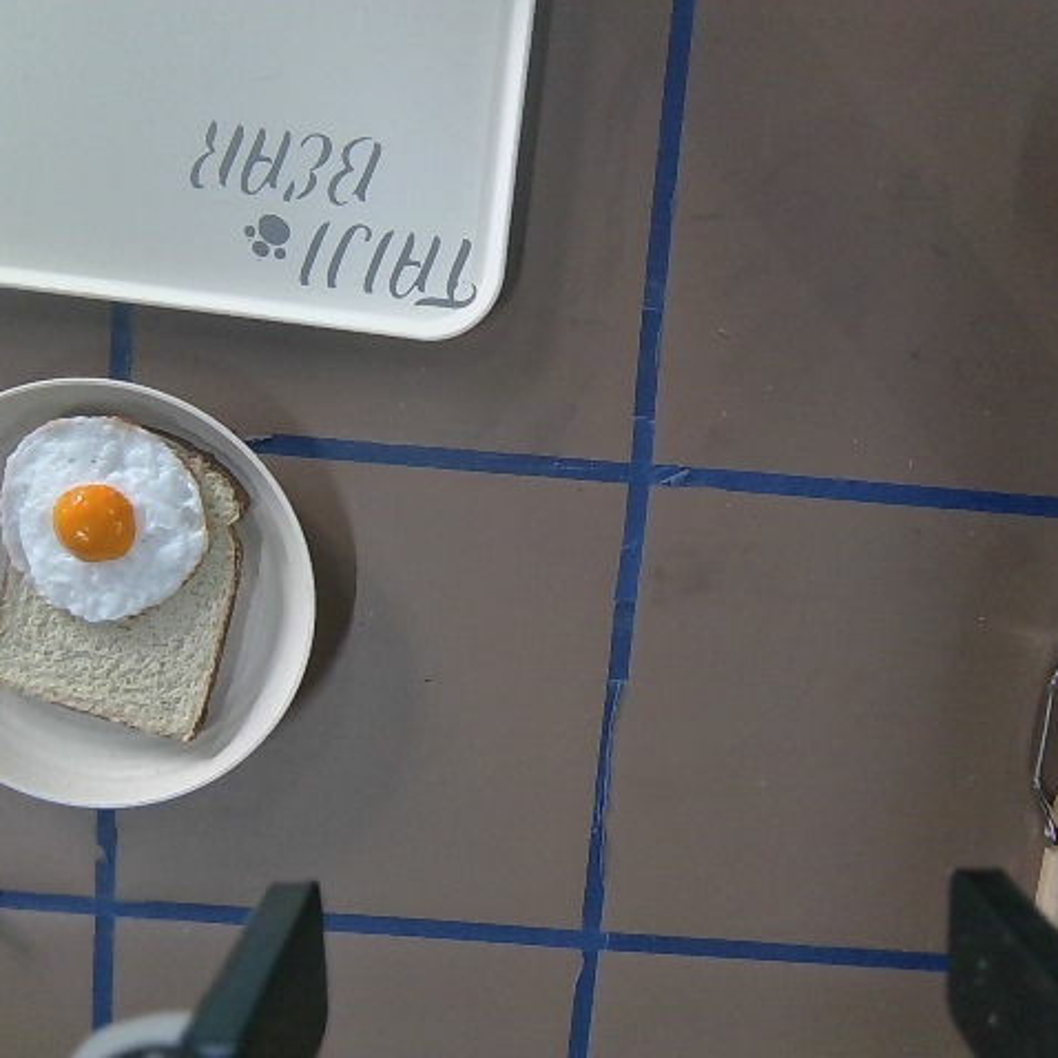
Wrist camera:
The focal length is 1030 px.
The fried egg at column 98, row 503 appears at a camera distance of 45.0 cm.
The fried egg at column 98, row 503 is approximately 9.1 cm in width.
